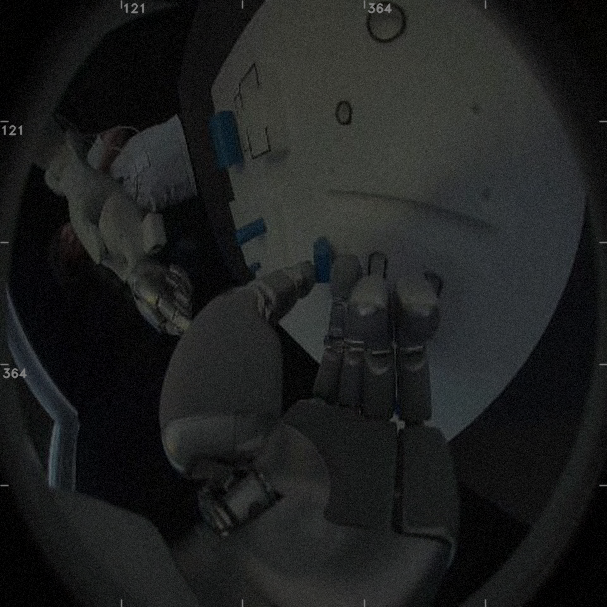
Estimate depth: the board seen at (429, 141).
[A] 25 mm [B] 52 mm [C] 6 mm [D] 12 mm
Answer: [B]
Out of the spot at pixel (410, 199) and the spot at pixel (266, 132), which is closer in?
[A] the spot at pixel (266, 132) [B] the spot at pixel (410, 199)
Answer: [B]
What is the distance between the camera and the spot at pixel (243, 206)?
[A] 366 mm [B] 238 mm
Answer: [B]
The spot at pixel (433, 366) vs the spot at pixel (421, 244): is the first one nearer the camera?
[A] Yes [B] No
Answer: [B]
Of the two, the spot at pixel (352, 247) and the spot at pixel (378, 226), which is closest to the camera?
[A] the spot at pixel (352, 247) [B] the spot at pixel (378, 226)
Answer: [B]
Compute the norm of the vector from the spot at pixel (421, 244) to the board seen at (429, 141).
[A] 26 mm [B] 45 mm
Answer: [B]
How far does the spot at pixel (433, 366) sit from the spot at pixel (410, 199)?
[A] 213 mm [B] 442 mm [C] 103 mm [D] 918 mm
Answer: [C]
